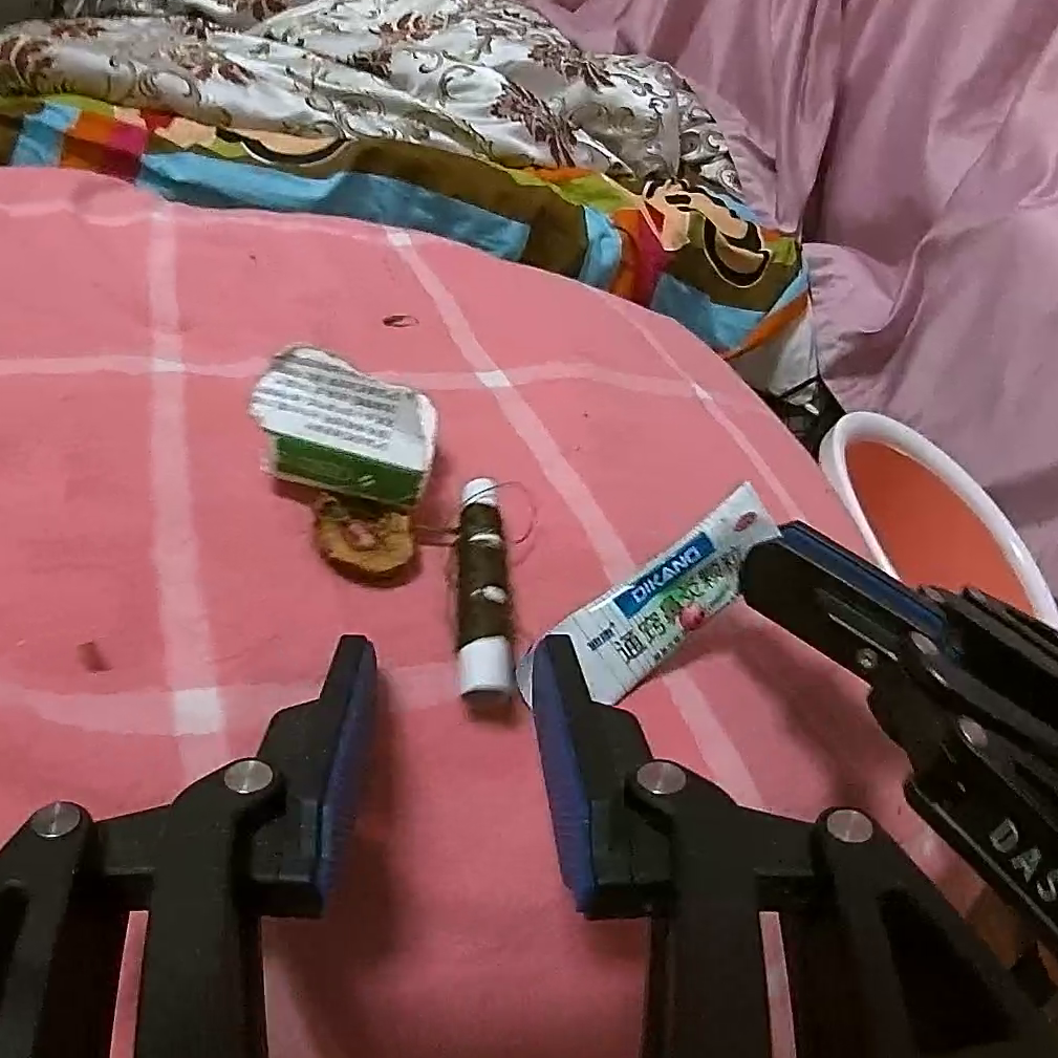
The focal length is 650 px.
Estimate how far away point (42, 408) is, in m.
0.144
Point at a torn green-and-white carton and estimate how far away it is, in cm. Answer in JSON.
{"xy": [351, 434], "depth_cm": 14.5}
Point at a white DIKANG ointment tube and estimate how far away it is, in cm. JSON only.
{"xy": [640, 612], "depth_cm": 14.2}
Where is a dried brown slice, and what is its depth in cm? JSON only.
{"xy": [367, 546], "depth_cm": 14.3}
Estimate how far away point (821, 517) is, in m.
0.233
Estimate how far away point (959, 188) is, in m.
0.554
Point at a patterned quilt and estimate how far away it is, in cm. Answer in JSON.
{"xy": [341, 25], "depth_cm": 82.4}
